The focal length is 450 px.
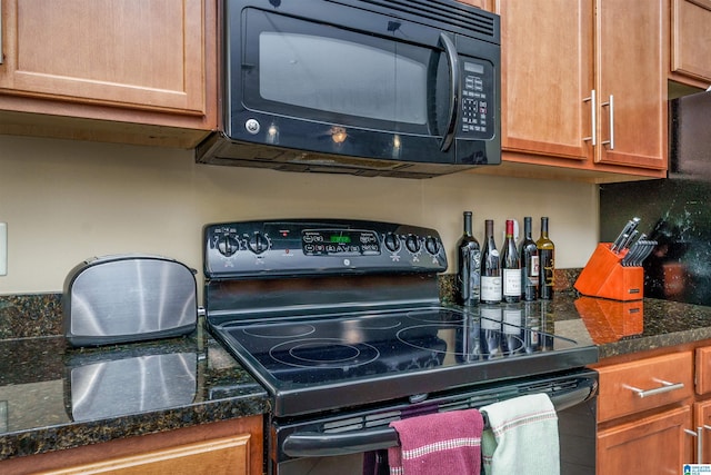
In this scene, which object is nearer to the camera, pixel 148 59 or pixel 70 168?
pixel 148 59

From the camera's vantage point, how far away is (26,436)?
565 millimetres

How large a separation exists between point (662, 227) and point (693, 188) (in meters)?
0.17

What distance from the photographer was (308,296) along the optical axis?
4.26 feet

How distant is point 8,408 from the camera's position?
630 millimetres

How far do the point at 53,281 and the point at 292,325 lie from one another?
59 cm

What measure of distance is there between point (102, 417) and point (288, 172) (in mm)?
888

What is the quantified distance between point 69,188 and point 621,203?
6.43 ft

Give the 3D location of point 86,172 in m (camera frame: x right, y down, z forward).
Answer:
(-0.67, -0.16, 1.14)

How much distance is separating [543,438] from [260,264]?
77 centimetres

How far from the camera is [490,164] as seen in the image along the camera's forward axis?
1.24 meters

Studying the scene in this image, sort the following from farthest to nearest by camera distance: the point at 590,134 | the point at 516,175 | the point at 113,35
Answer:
1. the point at 516,175
2. the point at 590,134
3. the point at 113,35

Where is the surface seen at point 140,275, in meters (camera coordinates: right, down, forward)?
(-0.48, 0.08, 1.01)

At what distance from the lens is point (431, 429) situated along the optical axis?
2.38 feet

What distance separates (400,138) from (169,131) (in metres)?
0.54

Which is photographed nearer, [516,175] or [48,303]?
[48,303]

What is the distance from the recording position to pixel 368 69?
42.5 inches

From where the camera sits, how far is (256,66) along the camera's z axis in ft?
3.10

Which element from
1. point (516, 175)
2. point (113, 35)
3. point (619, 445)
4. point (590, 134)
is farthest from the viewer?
point (516, 175)

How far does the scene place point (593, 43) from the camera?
1470 millimetres

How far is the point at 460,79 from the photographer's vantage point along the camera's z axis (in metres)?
1.13

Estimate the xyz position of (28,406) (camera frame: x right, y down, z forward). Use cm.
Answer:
(-46, 24, 64)

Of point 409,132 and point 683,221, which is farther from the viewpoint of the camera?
point 683,221
